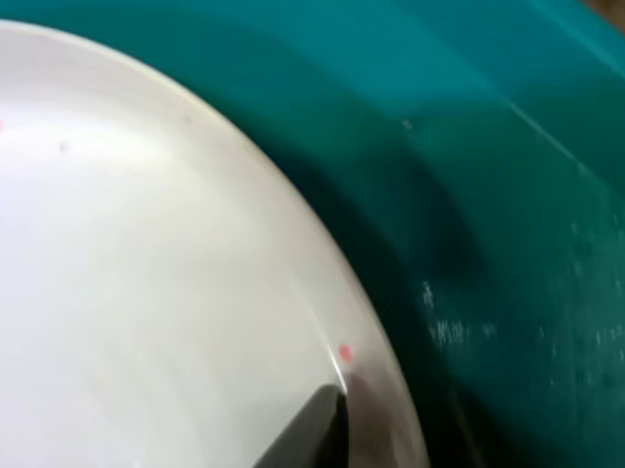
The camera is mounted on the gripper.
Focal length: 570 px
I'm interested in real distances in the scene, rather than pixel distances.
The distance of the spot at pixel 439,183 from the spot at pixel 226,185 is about 39 mm.
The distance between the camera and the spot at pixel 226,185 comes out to 108 mm.
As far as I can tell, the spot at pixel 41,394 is 121 mm from the camera.
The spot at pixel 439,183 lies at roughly 103 mm from the camera.
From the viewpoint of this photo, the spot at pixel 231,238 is 108 mm away.
